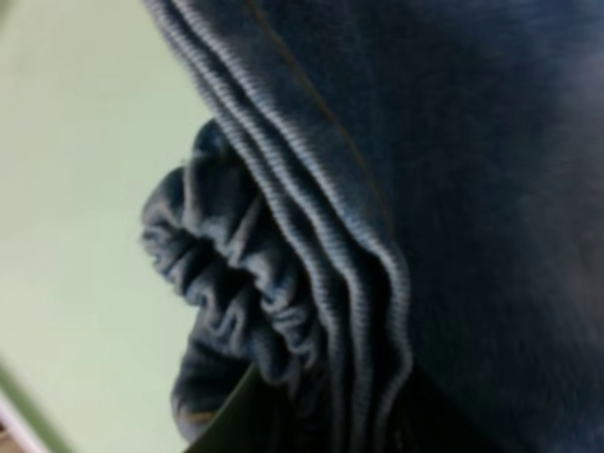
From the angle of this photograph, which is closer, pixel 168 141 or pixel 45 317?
pixel 168 141

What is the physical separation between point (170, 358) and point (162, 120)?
0.110 metres

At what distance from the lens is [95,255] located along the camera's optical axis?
10.59 inches

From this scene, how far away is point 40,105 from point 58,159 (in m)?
0.025

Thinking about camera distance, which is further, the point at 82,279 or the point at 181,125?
the point at 82,279

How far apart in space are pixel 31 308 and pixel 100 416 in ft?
0.219

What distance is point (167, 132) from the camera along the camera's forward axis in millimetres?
232

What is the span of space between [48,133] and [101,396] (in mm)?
135

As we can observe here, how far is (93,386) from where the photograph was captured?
0.297 m

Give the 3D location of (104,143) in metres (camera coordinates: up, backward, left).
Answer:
(0.035, -0.248, 0.085)

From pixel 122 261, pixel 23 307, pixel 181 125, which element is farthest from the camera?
pixel 23 307

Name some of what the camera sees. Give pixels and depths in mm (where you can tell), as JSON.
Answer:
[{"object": "tray", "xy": [66, 189], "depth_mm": 266}, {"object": "shorts", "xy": [425, 189]}]

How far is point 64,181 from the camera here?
0.871 feet

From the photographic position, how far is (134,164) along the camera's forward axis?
9.62 inches

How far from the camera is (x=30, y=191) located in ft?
0.910

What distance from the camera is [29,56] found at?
0.252 metres

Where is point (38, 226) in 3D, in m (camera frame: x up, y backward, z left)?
(-0.001, -0.281, 0.128)

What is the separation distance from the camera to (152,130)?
235 mm
